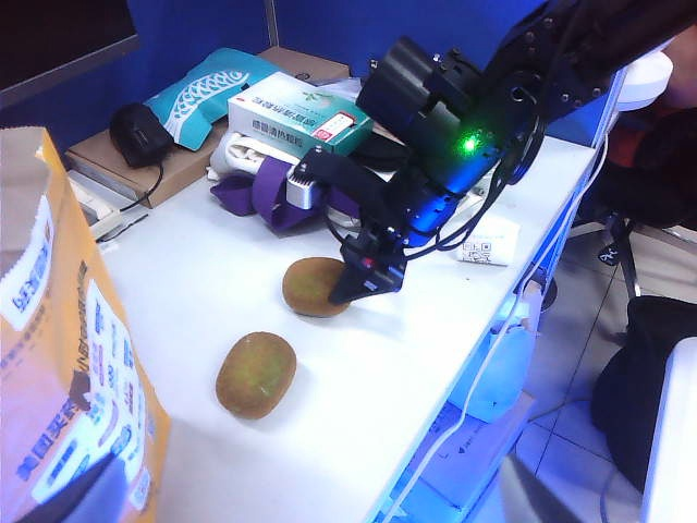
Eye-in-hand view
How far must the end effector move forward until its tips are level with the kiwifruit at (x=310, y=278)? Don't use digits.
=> thirty-four centimetres
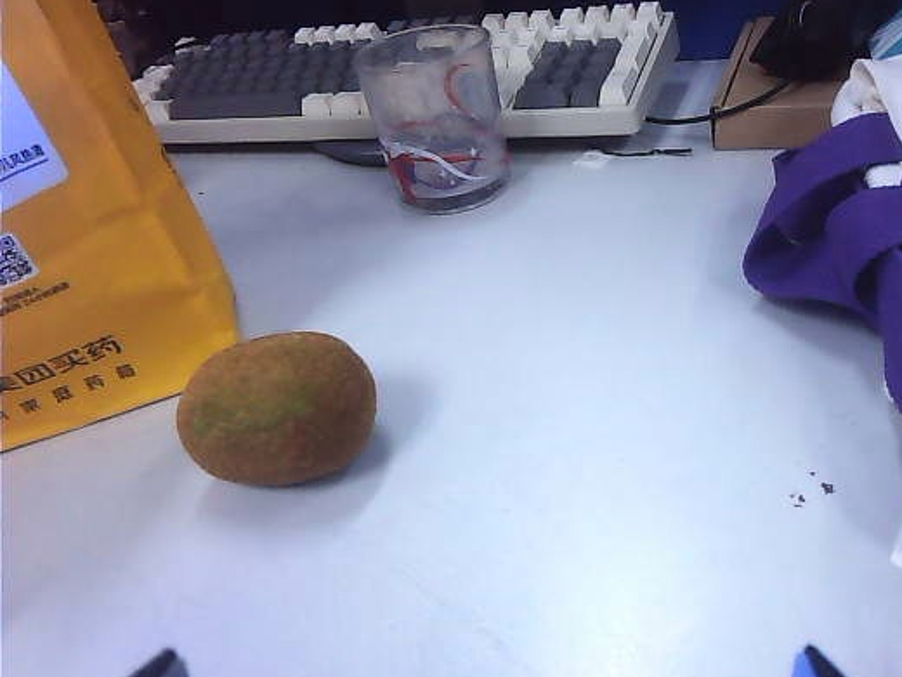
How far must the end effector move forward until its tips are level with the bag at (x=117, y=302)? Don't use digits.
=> twenty-three centimetres
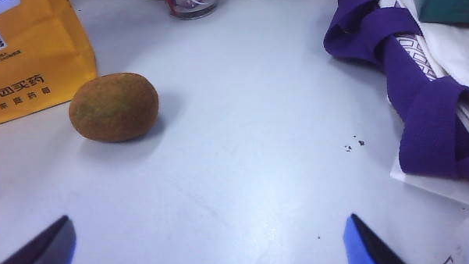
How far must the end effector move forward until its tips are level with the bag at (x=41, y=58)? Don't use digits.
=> twenty-three centimetres
